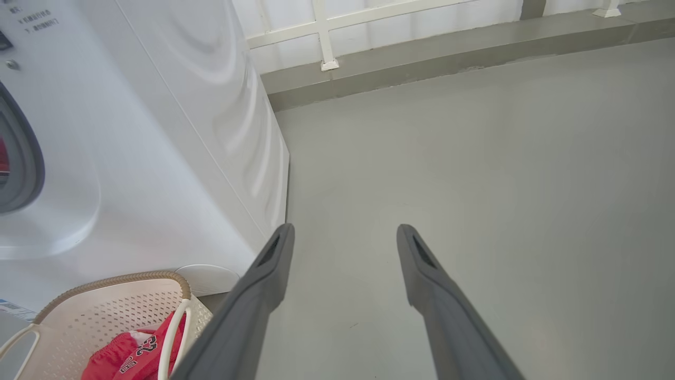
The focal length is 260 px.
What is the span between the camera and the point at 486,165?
0.675m

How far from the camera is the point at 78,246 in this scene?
38.3 cm

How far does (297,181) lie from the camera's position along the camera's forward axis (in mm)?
777

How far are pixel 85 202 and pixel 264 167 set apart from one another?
31.0 cm

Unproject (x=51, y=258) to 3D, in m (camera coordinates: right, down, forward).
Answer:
(-0.462, 0.077, 0.398)

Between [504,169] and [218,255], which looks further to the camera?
[504,169]

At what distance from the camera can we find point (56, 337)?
1.422ft

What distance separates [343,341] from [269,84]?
108.4 centimetres

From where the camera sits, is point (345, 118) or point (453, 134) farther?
point (345, 118)

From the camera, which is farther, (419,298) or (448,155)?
(448,155)

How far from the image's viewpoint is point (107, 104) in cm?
24.2

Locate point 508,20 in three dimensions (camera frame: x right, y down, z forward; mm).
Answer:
(798, -886, 1155)

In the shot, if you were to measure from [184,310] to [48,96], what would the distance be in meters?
0.303

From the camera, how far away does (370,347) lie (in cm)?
43.9

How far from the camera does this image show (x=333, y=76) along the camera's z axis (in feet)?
3.504

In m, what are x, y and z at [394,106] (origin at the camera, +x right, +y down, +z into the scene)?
(0.217, -0.395, 0.969)

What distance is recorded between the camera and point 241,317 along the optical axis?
67 mm

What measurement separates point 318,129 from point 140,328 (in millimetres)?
776

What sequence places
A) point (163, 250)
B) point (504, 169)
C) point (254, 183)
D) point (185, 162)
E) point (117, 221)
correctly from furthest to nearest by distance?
point (504, 169) → point (254, 183) → point (163, 250) → point (117, 221) → point (185, 162)

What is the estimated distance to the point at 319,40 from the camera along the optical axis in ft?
3.490

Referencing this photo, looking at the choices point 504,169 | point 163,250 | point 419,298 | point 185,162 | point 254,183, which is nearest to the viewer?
point 419,298

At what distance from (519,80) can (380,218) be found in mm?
825

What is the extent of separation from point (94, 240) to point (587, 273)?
2.708 feet
